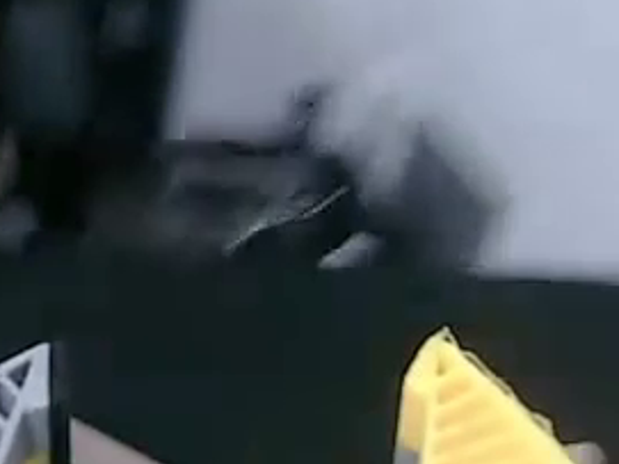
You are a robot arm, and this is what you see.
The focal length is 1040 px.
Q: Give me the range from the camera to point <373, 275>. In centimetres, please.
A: Roughly 54.7cm from the viewpoint.
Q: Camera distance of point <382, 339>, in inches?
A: Around 20.0in.
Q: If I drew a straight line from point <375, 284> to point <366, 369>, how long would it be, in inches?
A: Close to 2.5in.
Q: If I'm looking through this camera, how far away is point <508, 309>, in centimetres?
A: The camera is 55.1cm from point <508, 309>.
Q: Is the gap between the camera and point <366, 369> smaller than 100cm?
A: Yes.
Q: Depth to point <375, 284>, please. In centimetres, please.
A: It's roughly 54.1cm from the lens.
